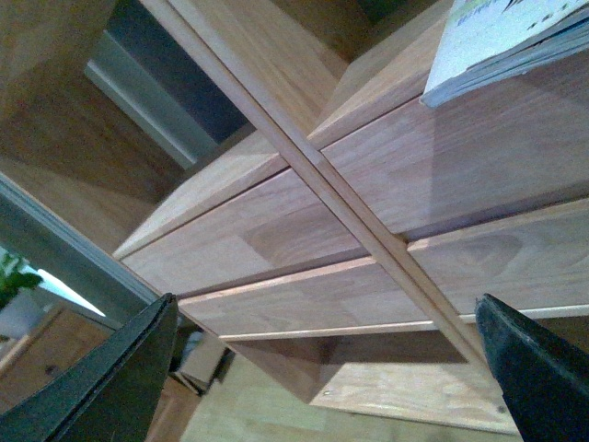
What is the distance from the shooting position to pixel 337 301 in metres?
0.575

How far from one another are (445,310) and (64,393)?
0.516 metres

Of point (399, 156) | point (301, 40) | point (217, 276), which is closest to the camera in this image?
point (399, 156)

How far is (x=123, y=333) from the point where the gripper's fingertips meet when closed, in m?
0.050

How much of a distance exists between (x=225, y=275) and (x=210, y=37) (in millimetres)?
422

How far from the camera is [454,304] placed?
488 mm

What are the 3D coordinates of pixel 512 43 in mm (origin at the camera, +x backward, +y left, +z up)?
(-208, -125, 104)

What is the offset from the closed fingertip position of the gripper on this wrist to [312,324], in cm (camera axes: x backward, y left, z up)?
(-56.8, -2.5, -15.9)

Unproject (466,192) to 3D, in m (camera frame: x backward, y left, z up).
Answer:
(-0.351, -0.165, 0.031)

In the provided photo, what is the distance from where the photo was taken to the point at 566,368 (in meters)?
0.071

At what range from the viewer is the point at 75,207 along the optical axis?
0.771 metres

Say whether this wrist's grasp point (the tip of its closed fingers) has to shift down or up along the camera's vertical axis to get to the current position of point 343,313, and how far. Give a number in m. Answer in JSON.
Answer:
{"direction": "down", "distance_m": 0.122}

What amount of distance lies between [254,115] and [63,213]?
59.4cm

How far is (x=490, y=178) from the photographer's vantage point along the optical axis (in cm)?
32.9

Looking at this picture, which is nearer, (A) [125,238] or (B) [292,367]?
(A) [125,238]

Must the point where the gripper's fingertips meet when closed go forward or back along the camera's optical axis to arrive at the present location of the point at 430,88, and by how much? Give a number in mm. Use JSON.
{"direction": "forward", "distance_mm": 152}

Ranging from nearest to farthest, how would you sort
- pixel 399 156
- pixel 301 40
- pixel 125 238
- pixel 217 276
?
pixel 399 156
pixel 301 40
pixel 217 276
pixel 125 238

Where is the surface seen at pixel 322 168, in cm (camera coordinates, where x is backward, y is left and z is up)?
(-39.0, -3.0, 6.0)

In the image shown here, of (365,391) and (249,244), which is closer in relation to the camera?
(249,244)

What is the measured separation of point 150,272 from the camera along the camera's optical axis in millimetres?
753

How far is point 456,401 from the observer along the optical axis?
0.759 metres

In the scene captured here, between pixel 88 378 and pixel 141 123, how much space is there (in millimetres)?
1019

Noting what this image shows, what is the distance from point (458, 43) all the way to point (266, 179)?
242 mm

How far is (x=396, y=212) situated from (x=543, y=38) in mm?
223

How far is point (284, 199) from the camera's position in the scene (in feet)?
1.465

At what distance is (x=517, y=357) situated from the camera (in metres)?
0.084
